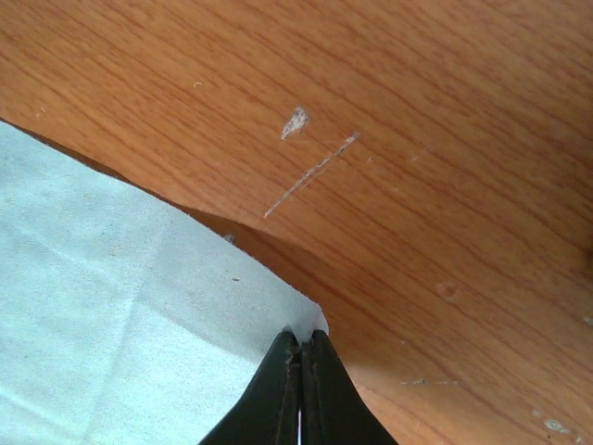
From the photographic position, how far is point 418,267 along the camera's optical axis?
0.088 metres

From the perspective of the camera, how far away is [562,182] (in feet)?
0.261

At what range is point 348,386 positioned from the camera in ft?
0.212

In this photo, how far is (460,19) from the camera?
7.6 centimetres

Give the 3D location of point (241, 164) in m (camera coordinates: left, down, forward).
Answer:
(0.013, -0.014, 0.089)

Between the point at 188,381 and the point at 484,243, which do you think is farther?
the point at 188,381

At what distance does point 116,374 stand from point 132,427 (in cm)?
1.9

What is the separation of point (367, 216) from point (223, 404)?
7.0cm

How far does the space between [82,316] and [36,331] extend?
0.018 meters

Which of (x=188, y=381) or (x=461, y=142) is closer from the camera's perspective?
(x=461, y=142)

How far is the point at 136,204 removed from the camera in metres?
0.094

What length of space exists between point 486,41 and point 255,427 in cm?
8.6

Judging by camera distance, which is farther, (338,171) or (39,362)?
(39,362)

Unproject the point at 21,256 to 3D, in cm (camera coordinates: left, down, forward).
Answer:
(7.9, 1.0, 10.3)

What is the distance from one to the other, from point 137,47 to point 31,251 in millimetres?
65

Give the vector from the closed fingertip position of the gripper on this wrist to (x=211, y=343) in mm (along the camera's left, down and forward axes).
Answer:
(25, 2, 5)

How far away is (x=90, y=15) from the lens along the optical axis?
8.6 cm

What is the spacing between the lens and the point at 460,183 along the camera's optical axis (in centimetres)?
8.3

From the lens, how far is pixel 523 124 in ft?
0.257

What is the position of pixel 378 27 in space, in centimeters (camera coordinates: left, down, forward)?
(-1.8, -4.2, 7.8)

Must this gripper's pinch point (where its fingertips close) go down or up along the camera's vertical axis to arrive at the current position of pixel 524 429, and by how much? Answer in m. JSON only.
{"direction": "down", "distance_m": 0.022}

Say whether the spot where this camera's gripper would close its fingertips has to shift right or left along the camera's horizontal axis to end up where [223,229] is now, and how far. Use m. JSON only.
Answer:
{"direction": "left", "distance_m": 0.020}

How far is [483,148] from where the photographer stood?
0.264 feet

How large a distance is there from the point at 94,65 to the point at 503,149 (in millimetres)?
99

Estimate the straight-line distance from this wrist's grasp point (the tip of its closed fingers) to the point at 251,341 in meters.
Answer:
0.014
